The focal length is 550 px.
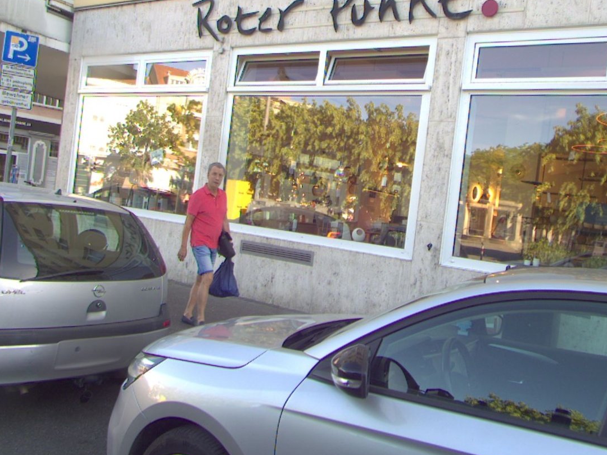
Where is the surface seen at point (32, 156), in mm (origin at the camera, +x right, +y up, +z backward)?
(-12318, 3144, -26300)

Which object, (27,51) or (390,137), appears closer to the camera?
(27,51)

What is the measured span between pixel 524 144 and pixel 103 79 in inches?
328

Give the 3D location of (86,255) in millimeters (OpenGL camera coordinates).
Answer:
(-1557, -197, -4137)

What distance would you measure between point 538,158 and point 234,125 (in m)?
6.23

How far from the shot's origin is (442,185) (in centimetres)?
633

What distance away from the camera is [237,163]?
8.61 metres

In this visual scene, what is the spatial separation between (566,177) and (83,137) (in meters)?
14.9

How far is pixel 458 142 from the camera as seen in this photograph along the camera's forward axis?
631 centimetres

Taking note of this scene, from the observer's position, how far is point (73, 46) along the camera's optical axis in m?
10.4

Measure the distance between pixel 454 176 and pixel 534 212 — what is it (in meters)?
5.57

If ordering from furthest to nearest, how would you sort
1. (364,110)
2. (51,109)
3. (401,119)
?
(51,109), (364,110), (401,119)

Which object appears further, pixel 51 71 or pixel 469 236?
pixel 51 71

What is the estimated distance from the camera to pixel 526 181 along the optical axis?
10.9m

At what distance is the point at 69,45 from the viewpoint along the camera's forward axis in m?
10.6

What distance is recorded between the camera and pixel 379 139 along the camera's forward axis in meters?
12.2

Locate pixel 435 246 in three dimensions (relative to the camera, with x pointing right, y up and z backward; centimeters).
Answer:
(154, -21, -636)

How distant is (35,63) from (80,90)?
100 inches

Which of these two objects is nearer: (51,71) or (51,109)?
(51,71)

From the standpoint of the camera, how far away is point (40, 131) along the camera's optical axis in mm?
26350

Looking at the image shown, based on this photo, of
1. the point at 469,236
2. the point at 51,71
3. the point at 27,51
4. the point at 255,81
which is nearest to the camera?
the point at 469,236

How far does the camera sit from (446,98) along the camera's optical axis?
250 inches

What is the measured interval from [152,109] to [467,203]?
7.51 meters
